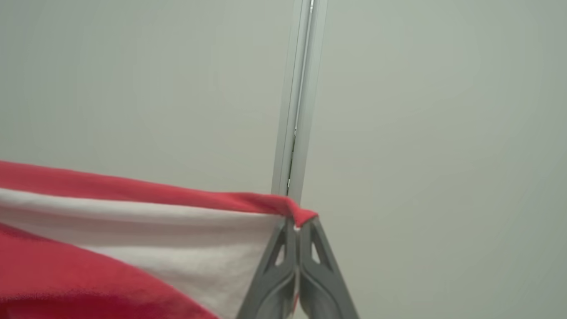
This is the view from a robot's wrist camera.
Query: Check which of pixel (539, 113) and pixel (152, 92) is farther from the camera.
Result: pixel (152, 92)
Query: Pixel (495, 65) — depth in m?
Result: 0.628
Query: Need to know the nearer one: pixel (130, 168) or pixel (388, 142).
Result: pixel (388, 142)
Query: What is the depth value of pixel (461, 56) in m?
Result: 0.643
